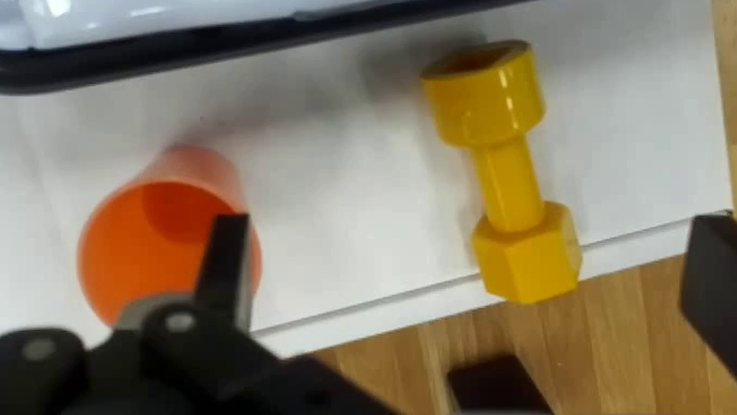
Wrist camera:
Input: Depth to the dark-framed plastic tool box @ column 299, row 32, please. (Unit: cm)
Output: Approximately 17.3 centimetres.
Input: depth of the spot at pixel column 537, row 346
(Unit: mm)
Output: Approximately 393 millimetres.
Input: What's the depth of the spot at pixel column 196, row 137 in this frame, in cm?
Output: Approximately 22.4 centimetres.
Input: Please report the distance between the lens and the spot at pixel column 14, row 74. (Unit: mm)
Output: Approximately 169 millimetres.
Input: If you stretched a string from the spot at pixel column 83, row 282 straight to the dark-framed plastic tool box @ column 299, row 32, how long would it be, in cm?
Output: Approximately 7.4 centimetres.
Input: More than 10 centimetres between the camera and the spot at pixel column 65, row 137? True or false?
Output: True.
